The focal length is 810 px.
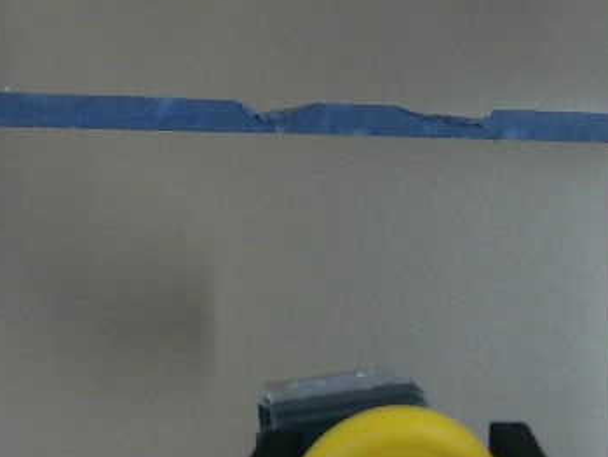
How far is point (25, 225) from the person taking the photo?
0.24 meters

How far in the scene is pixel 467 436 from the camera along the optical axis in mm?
148

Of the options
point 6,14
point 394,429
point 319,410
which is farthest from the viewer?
point 6,14

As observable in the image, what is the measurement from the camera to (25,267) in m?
0.24

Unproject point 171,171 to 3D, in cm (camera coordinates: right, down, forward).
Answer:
(-4.0, -1.7, 24.7)

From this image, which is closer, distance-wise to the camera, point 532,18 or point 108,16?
point 108,16

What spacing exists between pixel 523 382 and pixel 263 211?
0.10 m

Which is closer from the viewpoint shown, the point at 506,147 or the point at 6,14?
the point at 6,14

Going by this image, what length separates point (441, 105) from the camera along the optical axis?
10.22 inches

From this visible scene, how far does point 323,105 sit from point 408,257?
0.06m

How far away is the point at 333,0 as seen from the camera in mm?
251

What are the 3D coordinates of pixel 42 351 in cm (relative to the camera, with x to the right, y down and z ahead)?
(-7.7, 3.6, 24.5)

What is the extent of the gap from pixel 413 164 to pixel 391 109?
0.02 m

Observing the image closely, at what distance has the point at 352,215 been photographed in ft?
0.84

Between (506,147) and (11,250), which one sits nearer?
(11,250)

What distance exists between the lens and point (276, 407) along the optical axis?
184 millimetres

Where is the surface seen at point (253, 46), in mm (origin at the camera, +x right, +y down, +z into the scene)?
(-16, -56, 248)

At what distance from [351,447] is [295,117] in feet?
0.43

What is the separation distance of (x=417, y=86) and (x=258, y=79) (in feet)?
0.17

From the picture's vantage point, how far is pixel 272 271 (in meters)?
0.26

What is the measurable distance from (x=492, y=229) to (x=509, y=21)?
6.9cm

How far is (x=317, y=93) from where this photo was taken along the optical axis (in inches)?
9.94

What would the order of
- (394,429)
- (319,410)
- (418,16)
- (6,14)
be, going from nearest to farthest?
(394,429), (319,410), (6,14), (418,16)
